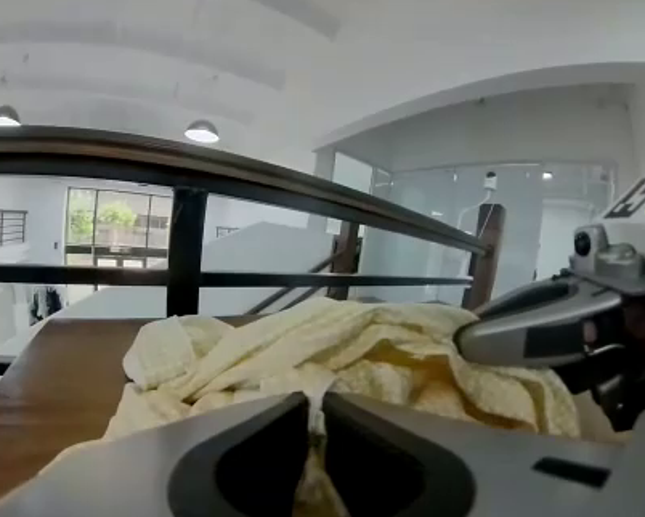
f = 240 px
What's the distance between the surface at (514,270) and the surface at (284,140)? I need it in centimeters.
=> 397.1
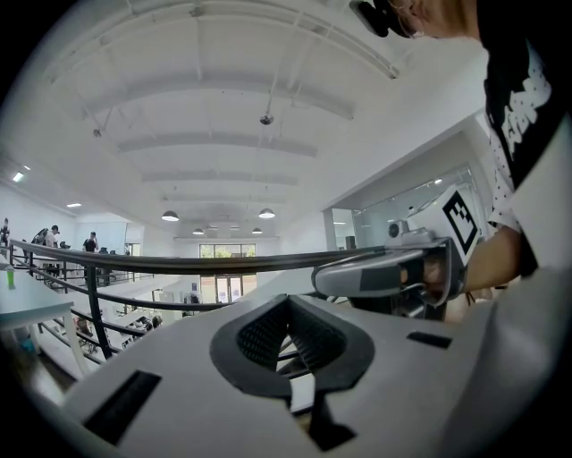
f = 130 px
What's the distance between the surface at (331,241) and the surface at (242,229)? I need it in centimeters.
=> 474.7
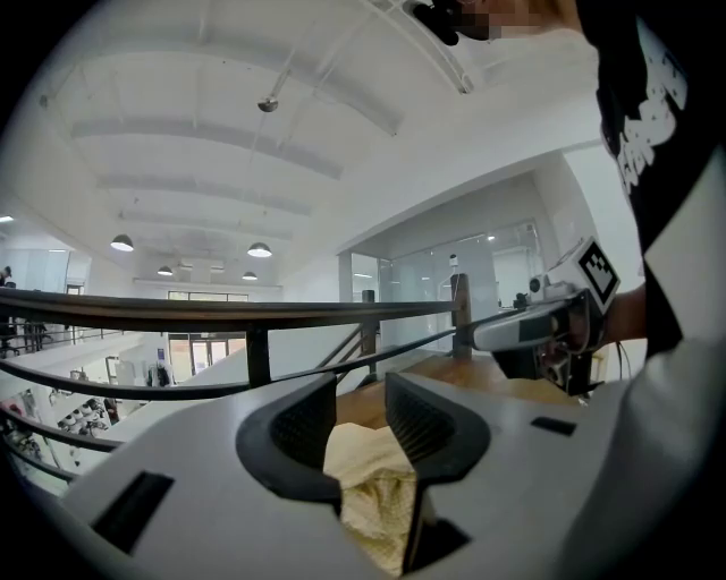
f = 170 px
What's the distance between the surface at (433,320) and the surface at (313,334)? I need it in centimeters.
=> 292.8
